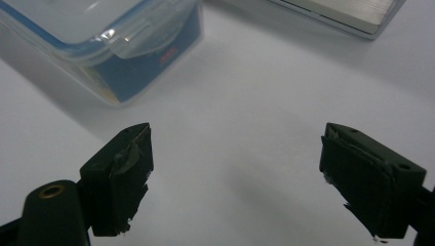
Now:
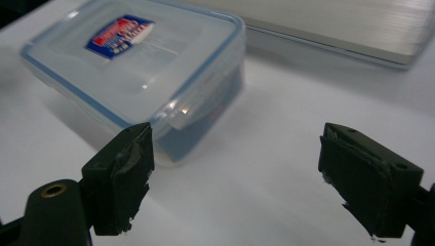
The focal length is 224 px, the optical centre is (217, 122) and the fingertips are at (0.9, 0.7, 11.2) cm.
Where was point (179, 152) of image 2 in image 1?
[125, 91]
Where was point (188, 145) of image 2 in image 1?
[138, 87]
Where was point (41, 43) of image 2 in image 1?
out of view
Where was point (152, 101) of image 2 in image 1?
[92, 24]
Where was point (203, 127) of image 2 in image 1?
[153, 71]
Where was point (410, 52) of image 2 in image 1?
[379, 22]
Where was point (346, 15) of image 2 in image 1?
out of view
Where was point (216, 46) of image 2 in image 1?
out of view
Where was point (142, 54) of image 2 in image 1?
out of view
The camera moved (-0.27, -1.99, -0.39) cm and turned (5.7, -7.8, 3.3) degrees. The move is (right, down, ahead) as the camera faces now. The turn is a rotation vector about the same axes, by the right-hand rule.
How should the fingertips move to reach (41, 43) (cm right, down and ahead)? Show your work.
In image 1: out of view, so can't triangulate
Depth ≈ 20.8 cm
Right of the camera ≈ -16.5 cm
Down from the camera ≈ -7.5 cm
From the fingertips = (right, down, depth) − fingertips = (-16.5, -7.5, 20.8) − (0.9, 0.7, 11.2) = (-17.4, -8.2, 9.6) cm
If I closed now, would that point be between the fingertips? no
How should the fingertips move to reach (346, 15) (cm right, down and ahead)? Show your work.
In image 1: out of view, so can't triangulate
Depth ≈ 22.8 cm
Right of the camera ≈ 13.3 cm
Down from the camera ≈ -11.0 cm
From the fingertips = (right, down, depth) − fingertips = (13.3, -11.0, 22.8) − (0.9, 0.7, 11.2) = (12.4, -11.7, 11.6) cm
If I closed now, would that point be between the fingertips? no
